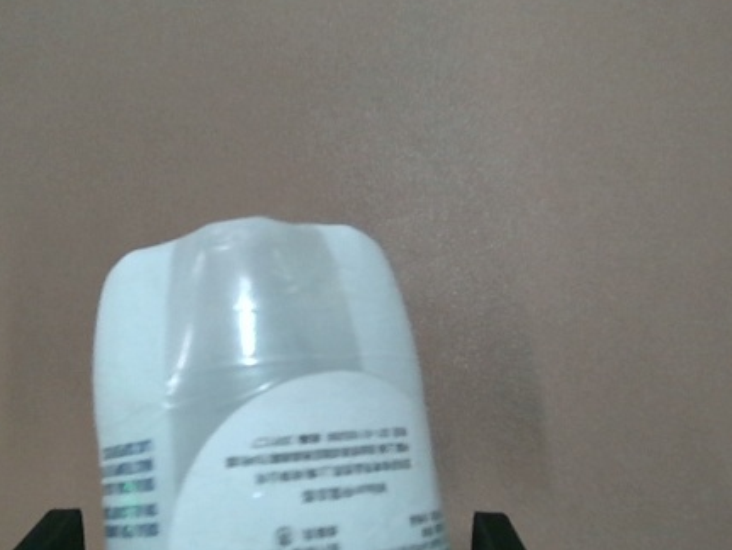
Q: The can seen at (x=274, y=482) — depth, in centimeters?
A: approximately 11.1 centimeters
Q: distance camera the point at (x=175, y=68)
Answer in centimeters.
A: approximately 22.1 centimeters
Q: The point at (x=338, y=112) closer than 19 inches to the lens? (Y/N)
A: Y
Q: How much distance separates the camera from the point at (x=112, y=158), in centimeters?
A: approximately 21.4 centimeters
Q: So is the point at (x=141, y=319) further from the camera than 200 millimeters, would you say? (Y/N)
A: N
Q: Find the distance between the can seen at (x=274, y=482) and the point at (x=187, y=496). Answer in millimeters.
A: approximately 16 millimeters
